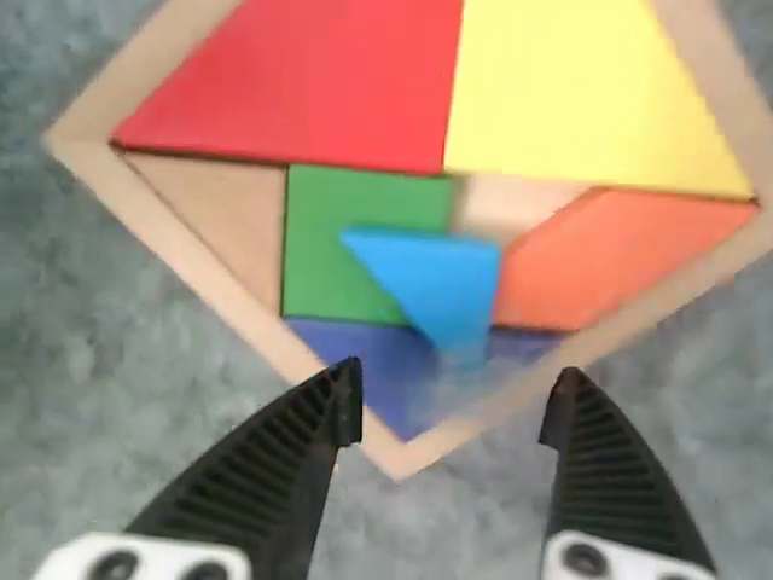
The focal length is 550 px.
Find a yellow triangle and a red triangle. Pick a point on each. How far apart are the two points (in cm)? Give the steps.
Yellow triangle: at (575, 90), depth: about 11.6 cm
Red triangle: at (309, 81), depth: about 11.4 cm
Offset in the image plane: about 5.6 cm
Depth offset = 11.6 - 11.4 = 0.2 cm
Distance = sqrt(offset in the image plane^2 + depth offset^2) = sqrt(5.6^2 + 0.2^2) = 5.6 cm
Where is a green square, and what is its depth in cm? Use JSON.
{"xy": [329, 284], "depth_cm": 13.4}
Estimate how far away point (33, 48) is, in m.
0.120
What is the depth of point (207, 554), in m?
0.073
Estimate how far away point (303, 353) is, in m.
0.143
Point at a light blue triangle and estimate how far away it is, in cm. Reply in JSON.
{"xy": [441, 278], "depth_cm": 13.0}
